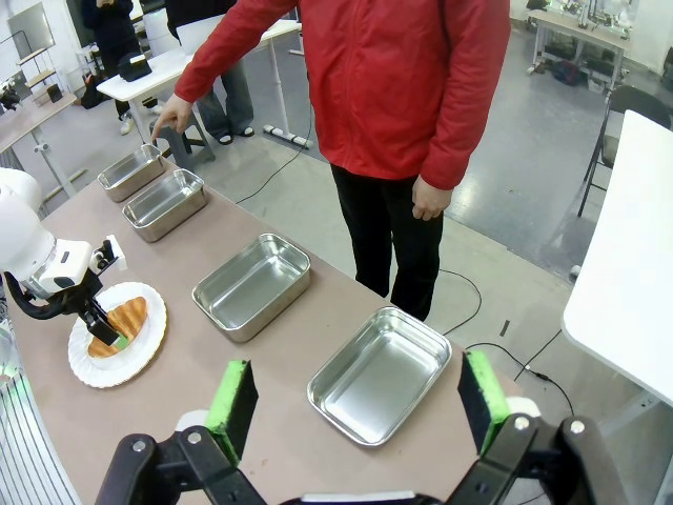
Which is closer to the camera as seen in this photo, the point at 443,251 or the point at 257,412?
the point at 257,412

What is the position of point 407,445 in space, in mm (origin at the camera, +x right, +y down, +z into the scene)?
(93, 246, 457)

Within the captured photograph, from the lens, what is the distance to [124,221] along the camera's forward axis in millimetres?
833

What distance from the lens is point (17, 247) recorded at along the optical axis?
0.359 meters

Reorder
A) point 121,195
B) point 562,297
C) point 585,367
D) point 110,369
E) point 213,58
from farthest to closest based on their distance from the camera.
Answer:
point 562,297, point 585,367, point 121,195, point 213,58, point 110,369

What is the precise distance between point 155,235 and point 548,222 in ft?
6.314

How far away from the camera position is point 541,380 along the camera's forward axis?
1.312m

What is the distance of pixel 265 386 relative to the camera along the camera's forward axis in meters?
0.533

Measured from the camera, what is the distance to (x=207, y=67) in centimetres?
72.8

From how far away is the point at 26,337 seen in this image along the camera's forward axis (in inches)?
24.43

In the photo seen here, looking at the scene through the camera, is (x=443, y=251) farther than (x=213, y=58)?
Yes

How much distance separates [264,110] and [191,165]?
0.828 metres

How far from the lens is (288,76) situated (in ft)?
11.188

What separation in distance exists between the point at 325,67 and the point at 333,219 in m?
1.377

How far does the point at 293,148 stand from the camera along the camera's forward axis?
8.404 feet

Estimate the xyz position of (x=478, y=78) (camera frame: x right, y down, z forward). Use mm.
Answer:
(235, -302, 550)

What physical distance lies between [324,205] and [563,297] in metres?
1.356

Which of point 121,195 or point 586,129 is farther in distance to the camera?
point 586,129

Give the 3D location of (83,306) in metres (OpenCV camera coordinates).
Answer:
(-0.381, 0.070, 0.478)

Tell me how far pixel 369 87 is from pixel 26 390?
0.996 metres

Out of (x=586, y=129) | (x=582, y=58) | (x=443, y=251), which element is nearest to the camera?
(x=443, y=251)

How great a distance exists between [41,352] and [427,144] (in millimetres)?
916

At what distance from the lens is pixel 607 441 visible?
1082 millimetres
